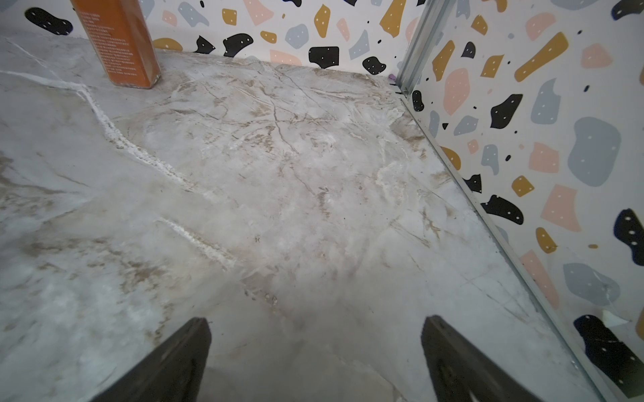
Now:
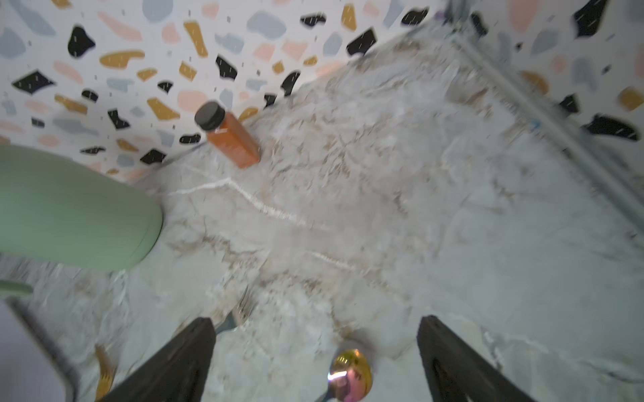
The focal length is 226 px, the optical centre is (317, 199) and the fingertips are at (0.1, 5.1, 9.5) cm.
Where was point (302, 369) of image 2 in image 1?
out of view
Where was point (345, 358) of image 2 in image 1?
out of view
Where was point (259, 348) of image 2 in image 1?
out of view
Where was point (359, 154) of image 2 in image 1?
[291, 135]
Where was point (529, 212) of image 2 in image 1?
[453, 252]
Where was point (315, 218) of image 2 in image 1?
[200, 180]
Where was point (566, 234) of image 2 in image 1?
[484, 284]
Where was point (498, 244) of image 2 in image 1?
[423, 279]
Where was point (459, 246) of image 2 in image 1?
[382, 269]
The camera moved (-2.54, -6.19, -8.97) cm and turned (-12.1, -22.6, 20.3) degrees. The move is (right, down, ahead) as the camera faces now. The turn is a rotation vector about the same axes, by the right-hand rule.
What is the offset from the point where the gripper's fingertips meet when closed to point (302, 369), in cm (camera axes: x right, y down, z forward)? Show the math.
In image 1: out of view, so can't triangulate
Depth ≈ 24.3 cm
Right of the camera ≈ -1.6 cm
Down from the camera ≈ 17.1 cm
From the fingertips = (right, down, depth) − fingertips = (-1.6, 17.1, 24.3) − (0.1, 5.1, 9.5) = (-1.7, 12.0, 14.8) cm
If I closed now, would that point be between the fingertips? no
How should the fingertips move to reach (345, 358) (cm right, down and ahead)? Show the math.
In image 1: out of view, so can't triangulate
Depth ≈ 21.3 cm
Right of the camera ≈ 2.7 cm
Down from the camera ≈ 14.0 cm
From the fingertips = (right, down, depth) − fingertips = (2.7, 14.0, 21.3) − (0.1, 5.1, 9.5) = (2.6, 8.9, 11.8) cm
If I closed now, would that point be between the fingertips? no
